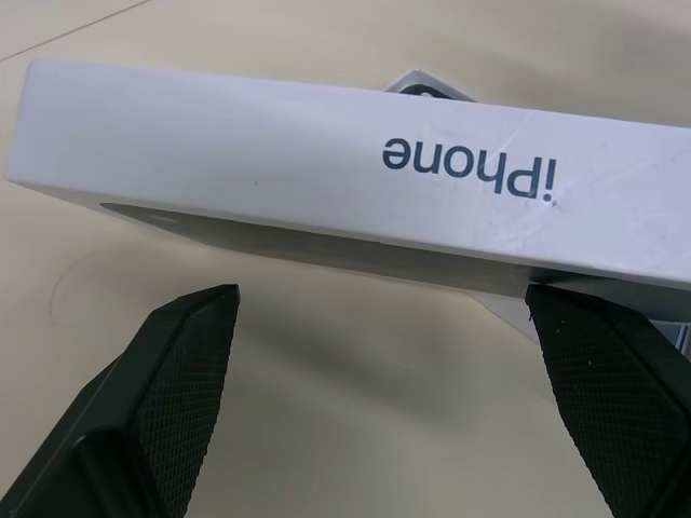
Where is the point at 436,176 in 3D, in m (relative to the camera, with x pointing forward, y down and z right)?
(0.071, -0.014, 0.015)

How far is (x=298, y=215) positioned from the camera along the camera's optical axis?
2.97 inches

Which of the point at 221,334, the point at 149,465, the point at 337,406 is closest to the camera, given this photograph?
the point at 149,465

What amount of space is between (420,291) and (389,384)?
0.128 feet

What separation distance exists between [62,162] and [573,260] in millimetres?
91

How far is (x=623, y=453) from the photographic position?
0.068 metres

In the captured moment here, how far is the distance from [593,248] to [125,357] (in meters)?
0.075

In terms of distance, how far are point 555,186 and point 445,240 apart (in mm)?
20

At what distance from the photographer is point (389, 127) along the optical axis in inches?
2.78

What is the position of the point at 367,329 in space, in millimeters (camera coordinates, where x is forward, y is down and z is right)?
(148, 24, 7)

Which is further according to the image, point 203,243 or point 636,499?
point 203,243

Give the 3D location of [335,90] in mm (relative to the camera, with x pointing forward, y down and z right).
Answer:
(74, -30, -2)

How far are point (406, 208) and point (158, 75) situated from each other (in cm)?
5.1

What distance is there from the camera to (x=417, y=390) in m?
0.139

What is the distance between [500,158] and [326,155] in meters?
0.029

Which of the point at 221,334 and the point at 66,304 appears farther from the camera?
the point at 66,304

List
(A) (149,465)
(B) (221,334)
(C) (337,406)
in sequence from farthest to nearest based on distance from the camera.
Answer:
(C) (337,406) > (B) (221,334) > (A) (149,465)

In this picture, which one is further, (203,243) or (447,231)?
(203,243)

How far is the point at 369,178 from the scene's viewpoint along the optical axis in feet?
0.233

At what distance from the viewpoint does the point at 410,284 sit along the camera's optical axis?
0.162 meters

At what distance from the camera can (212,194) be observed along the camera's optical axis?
0.078m

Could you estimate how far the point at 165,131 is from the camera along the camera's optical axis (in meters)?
0.074

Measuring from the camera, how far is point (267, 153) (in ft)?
0.234
